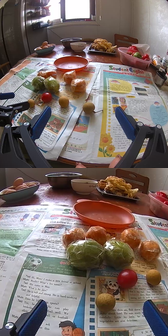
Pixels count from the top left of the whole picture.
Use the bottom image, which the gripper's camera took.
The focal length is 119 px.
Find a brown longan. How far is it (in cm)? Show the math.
Position in the image: (105, 302)
Opposite edges: (96, 305), (115, 298)
Size in the image = sqrt((115 - 96)^2 + (305 - 298)^2) = 20 px
Actual size: about 2.3 cm
Depth = focal length * actual size / size in the image = 119 * 2.3 / 20 = 13.7 cm
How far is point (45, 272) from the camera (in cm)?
16.7
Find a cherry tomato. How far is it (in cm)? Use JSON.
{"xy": [127, 278], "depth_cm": 15.8}
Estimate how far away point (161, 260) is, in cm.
22.9
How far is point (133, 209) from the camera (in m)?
0.400
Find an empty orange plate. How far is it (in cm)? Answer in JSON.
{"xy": [104, 213], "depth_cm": 31.1}
